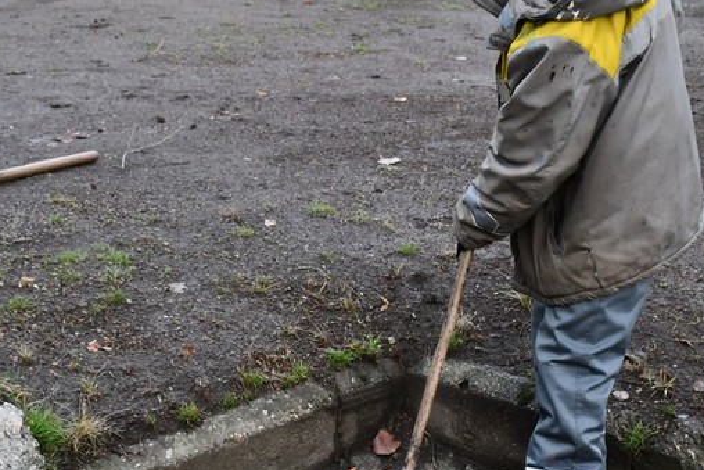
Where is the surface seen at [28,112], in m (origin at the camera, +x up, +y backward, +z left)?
(0.74, -7.68, 1.98)

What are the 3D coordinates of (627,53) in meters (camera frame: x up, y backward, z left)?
(0.47, -3.20, -0.71)

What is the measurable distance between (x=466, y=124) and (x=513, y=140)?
14.4ft

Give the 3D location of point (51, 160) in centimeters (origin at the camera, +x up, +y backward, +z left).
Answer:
(38, -644, 154)

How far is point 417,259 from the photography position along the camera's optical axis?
17.2ft

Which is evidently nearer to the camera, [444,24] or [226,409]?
[226,409]

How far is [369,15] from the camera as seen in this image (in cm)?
1184

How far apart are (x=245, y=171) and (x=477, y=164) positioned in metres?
1.23

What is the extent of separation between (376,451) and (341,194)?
1.92 metres

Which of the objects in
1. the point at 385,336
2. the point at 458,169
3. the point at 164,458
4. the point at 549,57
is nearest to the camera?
the point at 549,57

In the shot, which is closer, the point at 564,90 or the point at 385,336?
the point at 564,90

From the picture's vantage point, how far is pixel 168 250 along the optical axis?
5.28m

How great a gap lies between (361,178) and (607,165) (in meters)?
3.20

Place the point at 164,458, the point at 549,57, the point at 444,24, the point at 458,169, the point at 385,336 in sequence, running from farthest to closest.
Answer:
the point at 444,24 → the point at 458,169 → the point at 385,336 → the point at 164,458 → the point at 549,57

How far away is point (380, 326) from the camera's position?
4.68m

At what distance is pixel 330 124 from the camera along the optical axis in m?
7.57

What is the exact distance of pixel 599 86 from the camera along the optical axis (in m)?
3.13

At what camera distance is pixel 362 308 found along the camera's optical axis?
4.79 meters

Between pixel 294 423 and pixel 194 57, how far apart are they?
5848mm

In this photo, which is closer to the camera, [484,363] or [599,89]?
[599,89]

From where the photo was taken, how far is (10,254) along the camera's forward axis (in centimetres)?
517

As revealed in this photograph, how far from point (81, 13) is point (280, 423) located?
8.49 metres

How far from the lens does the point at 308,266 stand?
5130 mm
